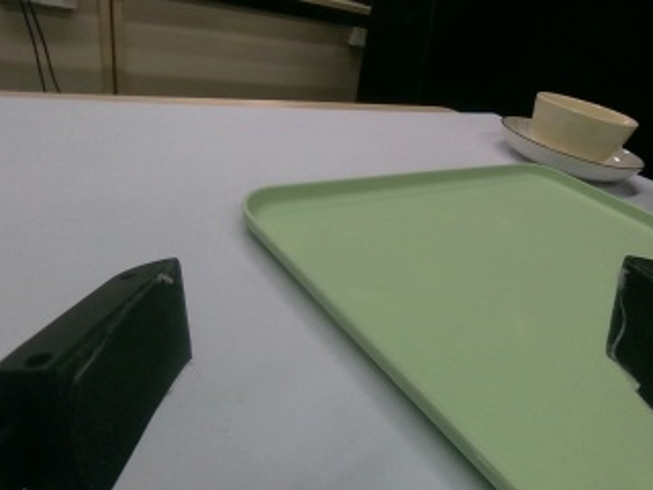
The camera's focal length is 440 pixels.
Query: Which is further into the scene, pixel (380,172) or pixel (335,41)?
[A] pixel (380,172)
[B] pixel (335,41)
Result: B
Query: Which is at less depth: pixel (376,341) or pixel (551,148)?
[A] pixel (376,341)
[B] pixel (551,148)
Result: A
Query: Depth estimate for pixel (476,337), please.
[A] 4.6in
[B] 8.5in
Result: B
Query: I'd like to know the distance between pixel (376,341) and pixel (335,41).
[A] 71.3in
[B] 42.3in
Result: A
Query: Need to know if pixel (445,411) is further from the camera than pixel (258,58).
[A] Yes
[B] No
Result: B
